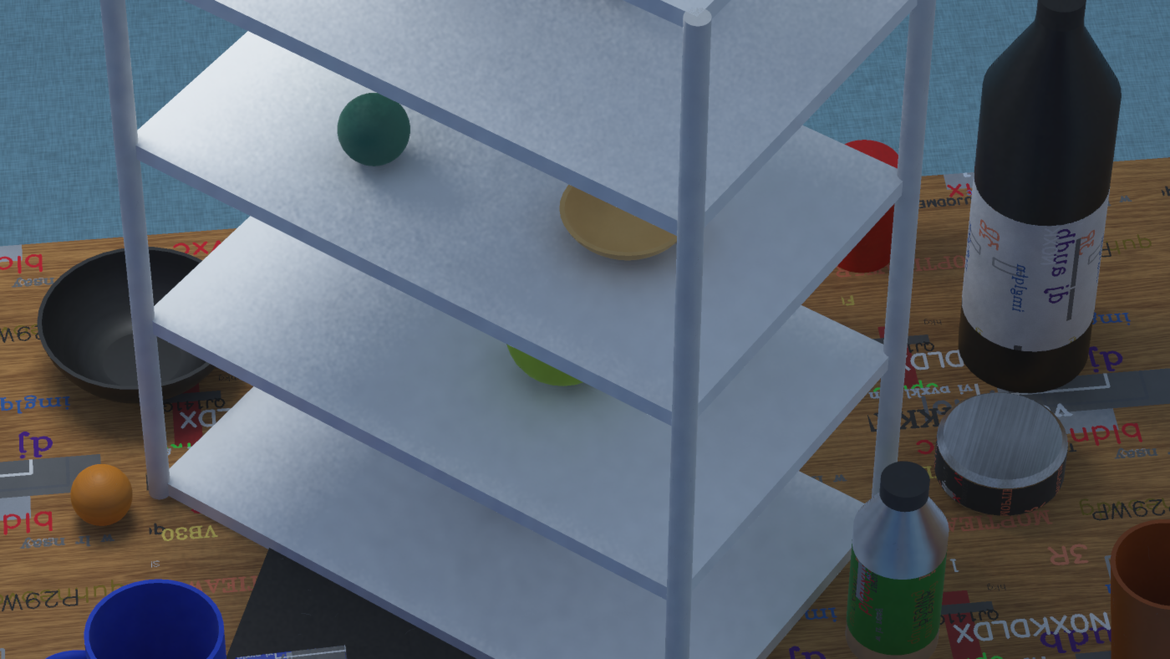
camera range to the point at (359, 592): 2.7 metres
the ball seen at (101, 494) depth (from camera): 2.7 metres
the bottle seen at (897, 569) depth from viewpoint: 2.6 metres
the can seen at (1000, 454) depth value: 2.8 metres
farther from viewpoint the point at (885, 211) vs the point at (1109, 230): the point at (1109, 230)
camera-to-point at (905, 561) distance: 2.6 metres
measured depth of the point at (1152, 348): 2.9 metres
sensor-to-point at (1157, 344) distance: 2.9 metres
